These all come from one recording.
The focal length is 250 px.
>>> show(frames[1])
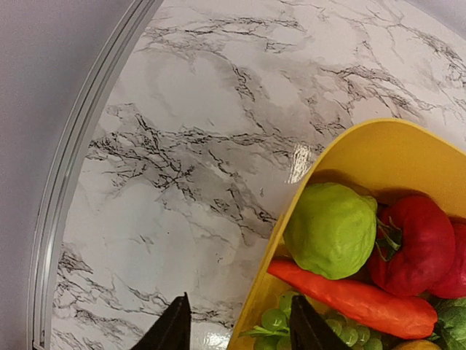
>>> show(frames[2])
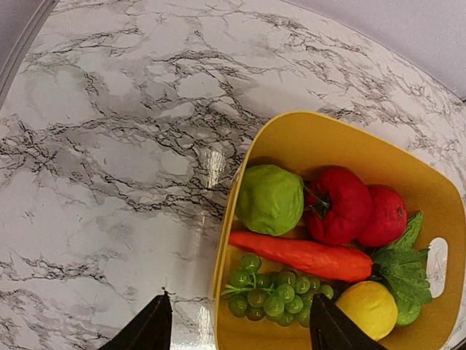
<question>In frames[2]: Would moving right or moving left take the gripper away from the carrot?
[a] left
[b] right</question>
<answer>[a] left</answer>
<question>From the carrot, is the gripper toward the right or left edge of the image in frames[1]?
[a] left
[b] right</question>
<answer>[a] left</answer>
